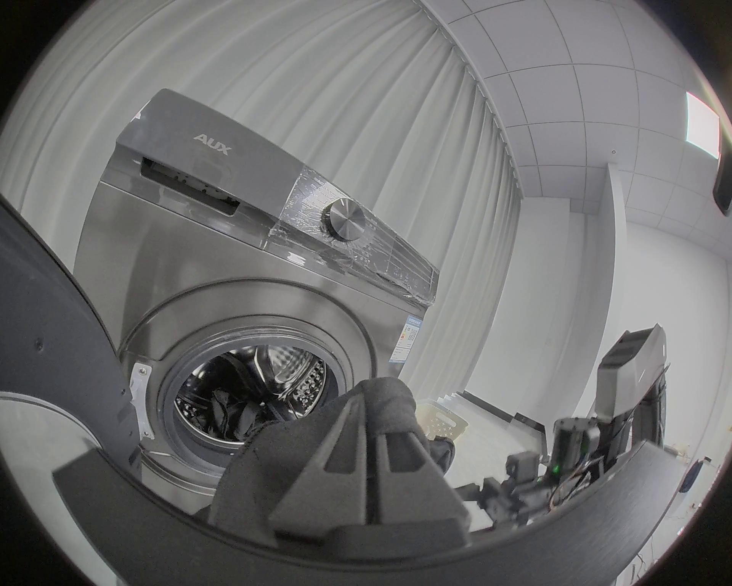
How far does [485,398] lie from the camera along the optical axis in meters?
1.969

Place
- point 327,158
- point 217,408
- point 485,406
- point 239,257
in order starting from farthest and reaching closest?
point 485,406 > point 327,158 > point 217,408 > point 239,257

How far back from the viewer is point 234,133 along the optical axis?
156 mm

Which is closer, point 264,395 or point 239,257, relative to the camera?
point 239,257

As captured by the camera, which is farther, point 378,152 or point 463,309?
point 463,309

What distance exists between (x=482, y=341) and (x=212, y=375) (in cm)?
251.5

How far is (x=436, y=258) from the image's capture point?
3.718ft

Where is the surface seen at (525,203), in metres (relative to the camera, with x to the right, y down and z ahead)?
(2.337, -1.304, 2.248)

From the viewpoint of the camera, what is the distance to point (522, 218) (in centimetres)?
224.9

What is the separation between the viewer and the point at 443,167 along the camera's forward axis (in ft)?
3.305

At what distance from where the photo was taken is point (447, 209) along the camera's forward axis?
3.608ft

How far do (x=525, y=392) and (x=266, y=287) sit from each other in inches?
105.03

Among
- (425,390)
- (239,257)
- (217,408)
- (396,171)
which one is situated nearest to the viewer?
(239,257)

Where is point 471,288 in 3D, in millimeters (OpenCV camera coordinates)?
(882, -30, 1549)

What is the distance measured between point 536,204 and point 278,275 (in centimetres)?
340.7

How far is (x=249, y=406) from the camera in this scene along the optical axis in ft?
1.239

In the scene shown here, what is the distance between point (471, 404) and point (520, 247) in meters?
2.107

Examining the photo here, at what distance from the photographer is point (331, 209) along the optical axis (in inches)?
9.28

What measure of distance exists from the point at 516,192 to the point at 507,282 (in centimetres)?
128.9

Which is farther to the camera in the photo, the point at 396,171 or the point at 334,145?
the point at 396,171

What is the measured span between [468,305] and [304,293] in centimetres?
164.8

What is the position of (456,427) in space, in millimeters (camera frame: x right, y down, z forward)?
(430, 643, 775)

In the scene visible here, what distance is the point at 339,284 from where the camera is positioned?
0.286 metres
